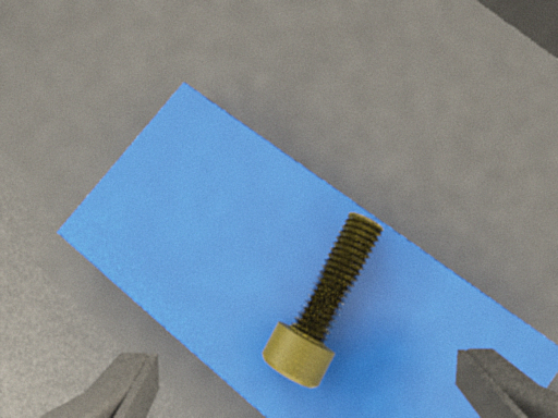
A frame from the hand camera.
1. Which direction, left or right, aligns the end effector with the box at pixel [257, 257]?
left
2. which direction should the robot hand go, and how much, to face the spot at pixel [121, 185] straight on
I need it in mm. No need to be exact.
98 to the left, 38 up
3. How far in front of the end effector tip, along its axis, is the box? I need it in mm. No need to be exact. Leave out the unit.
116
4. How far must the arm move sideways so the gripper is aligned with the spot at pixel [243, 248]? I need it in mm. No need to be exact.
26 to the left
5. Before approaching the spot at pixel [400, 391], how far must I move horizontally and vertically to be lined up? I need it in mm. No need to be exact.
53 to the right, 58 down
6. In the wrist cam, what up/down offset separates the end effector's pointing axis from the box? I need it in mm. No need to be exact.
1 up
